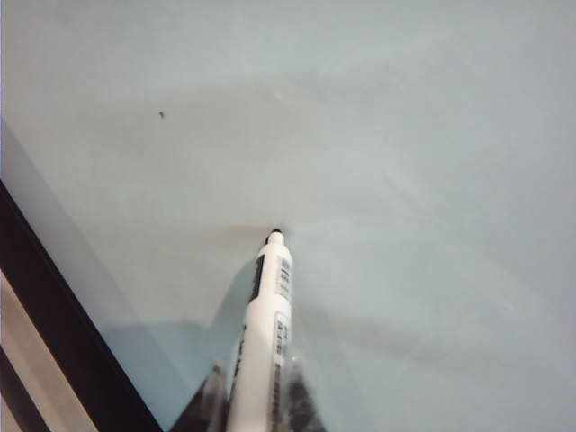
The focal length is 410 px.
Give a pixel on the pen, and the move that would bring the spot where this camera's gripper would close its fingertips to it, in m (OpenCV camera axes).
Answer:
(265,332), offset (0.001, -0.005, 0.016)

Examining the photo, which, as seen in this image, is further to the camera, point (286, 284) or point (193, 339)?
point (193, 339)

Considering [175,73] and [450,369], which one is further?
[175,73]

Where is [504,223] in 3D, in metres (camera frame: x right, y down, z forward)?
(0.069, 0.003, 0.134)

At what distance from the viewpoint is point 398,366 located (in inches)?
6.74

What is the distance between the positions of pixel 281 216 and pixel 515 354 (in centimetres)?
10.7

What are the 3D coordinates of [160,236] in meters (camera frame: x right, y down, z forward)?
(-0.082, 0.013, 0.253)

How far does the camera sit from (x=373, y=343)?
0.577 feet

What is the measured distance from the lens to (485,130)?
5.16 inches

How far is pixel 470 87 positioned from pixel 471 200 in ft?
0.120

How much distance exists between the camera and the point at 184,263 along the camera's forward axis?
0.804ft

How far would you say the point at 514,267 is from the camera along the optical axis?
5.32 inches

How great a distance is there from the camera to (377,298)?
0.556ft

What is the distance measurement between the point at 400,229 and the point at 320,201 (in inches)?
1.45

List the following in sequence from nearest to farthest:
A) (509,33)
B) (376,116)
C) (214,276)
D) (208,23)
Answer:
(509,33) < (376,116) < (208,23) < (214,276)

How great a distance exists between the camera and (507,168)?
130mm

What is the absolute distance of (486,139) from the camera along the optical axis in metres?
0.131

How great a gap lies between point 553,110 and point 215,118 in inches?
5.56
